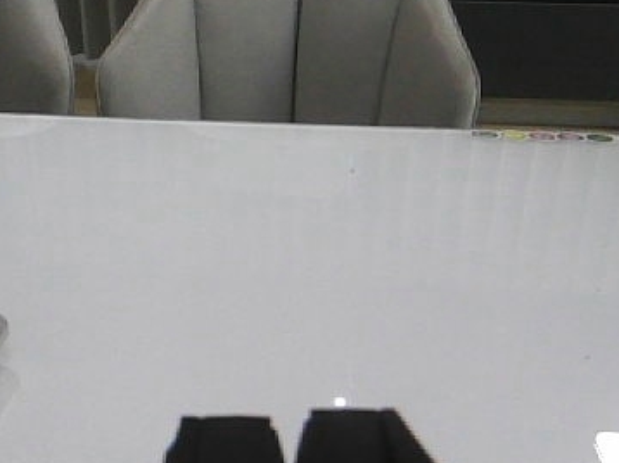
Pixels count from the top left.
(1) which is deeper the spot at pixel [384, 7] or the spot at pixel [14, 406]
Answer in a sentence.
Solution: Comparing how far the spot at pixel [384, 7] and the spot at pixel [14, 406] are from the camera, the farther is the spot at pixel [384, 7].
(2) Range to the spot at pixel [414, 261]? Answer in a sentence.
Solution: From the viewpoint of this photo, the spot at pixel [414, 261] is 59.7 centimetres away.
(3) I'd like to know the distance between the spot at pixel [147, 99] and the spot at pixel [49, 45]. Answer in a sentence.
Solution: The spot at pixel [147, 99] and the spot at pixel [49, 45] are 13.7 centimetres apart.
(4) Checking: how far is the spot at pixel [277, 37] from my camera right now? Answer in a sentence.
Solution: The distance from the camera to the spot at pixel [277, 37] is 115.2 centimetres.
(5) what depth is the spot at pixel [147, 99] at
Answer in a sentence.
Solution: The scene depth at the spot at pixel [147, 99] is 109.7 centimetres.
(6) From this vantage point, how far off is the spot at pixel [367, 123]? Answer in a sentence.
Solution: From the lens, the spot at pixel [367, 123] is about 112.9 centimetres away.
